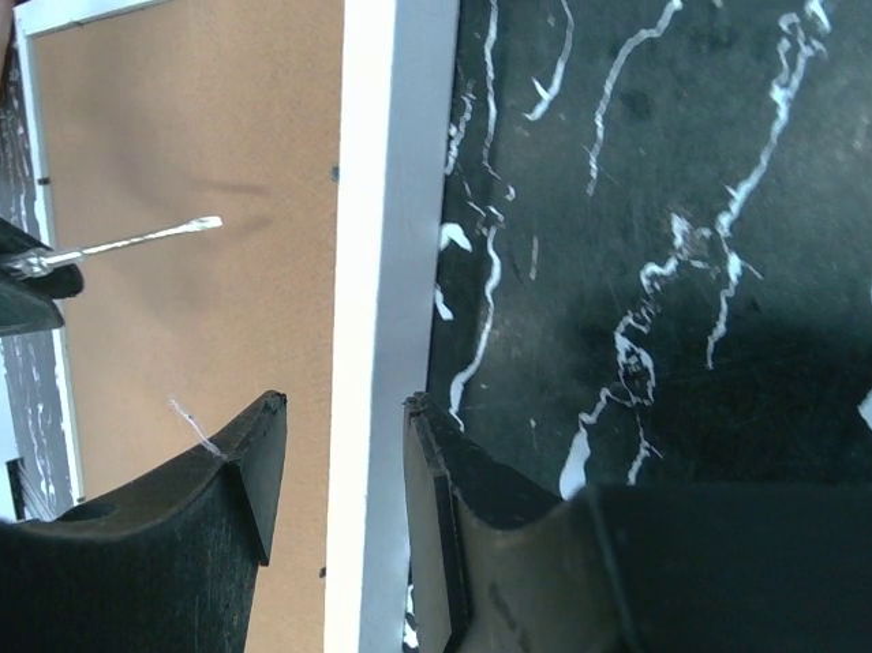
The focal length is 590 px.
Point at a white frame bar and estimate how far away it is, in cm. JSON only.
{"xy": [397, 30], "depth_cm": 14.9}
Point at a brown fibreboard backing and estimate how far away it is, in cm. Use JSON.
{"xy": [189, 85], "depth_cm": 23.5}
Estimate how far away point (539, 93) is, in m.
0.15
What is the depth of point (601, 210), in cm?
14.2
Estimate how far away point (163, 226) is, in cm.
27.8
